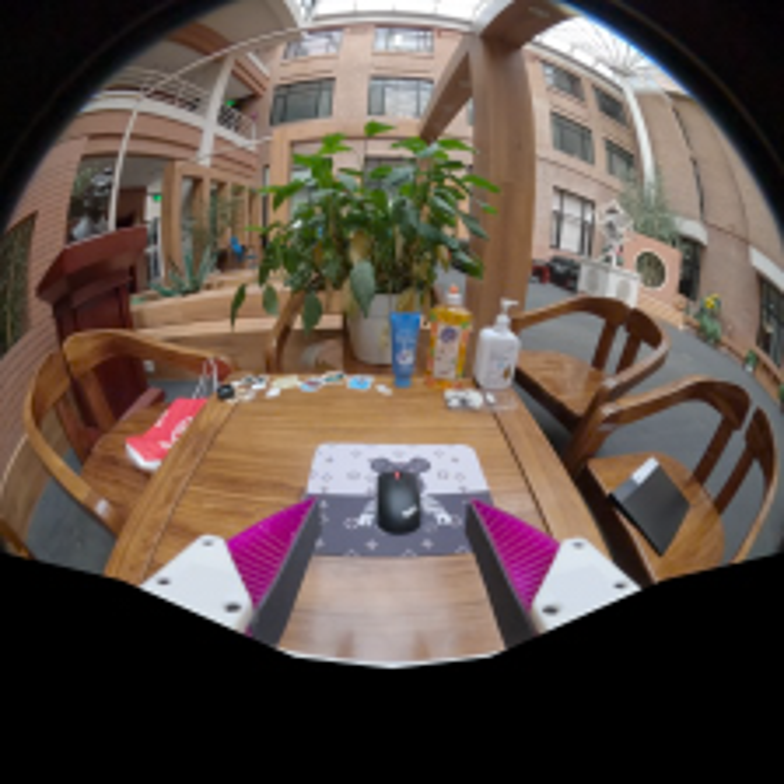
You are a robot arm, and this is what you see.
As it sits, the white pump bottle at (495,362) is 139 mm tall.
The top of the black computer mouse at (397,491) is 32 mm above the tabletop.
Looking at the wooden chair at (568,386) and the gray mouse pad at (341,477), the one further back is the wooden chair.
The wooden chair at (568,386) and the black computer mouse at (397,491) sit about 977 mm from each other.
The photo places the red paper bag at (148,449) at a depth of 573 mm.
